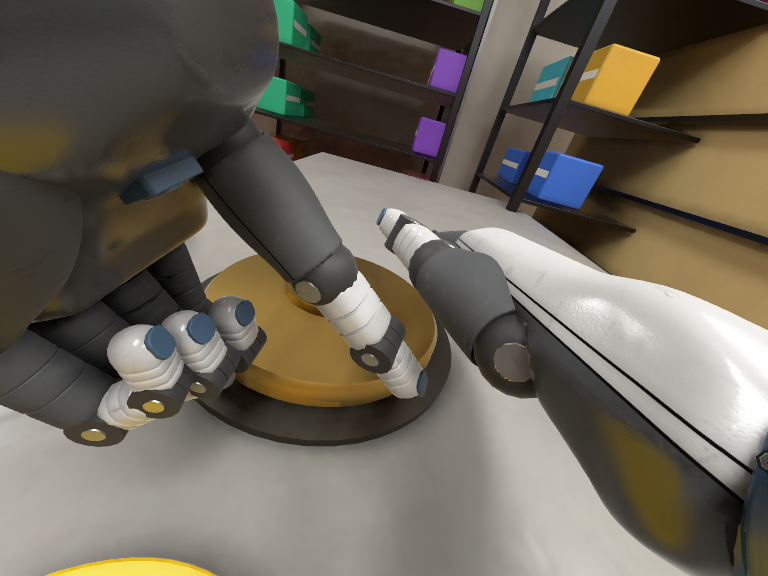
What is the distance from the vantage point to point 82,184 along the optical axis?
0.210 feet

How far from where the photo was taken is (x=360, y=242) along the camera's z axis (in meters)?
0.594

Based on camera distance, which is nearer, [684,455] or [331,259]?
[684,455]

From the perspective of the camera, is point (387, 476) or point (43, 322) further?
point (387, 476)

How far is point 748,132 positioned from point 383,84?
2.064m

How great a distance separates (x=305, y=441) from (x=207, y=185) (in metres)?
0.189

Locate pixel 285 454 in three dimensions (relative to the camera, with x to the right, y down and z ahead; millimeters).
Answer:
(-72, 122, 212)

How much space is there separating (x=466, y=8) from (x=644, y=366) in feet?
7.519

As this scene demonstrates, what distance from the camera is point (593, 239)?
64.74 inches

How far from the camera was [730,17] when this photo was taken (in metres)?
1.080

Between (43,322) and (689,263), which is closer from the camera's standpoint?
(43,322)

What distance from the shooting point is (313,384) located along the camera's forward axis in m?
0.228

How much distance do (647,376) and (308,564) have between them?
0.654 feet

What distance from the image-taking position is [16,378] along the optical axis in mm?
95

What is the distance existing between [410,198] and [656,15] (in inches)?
51.13

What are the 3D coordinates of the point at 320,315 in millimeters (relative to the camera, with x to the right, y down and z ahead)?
(-63, 27, 285)

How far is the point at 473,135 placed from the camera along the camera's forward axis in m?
2.820

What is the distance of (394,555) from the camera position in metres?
0.178

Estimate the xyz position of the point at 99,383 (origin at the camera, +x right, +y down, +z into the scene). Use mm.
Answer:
(-112, 38, 114)

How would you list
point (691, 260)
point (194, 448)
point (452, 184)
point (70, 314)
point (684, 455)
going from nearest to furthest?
point (684, 455)
point (70, 314)
point (194, 448)
point (691, 260)
point (452, 184)

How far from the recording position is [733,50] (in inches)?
45.23

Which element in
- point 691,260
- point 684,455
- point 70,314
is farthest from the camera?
point 691,260

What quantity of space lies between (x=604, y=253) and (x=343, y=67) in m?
1.981
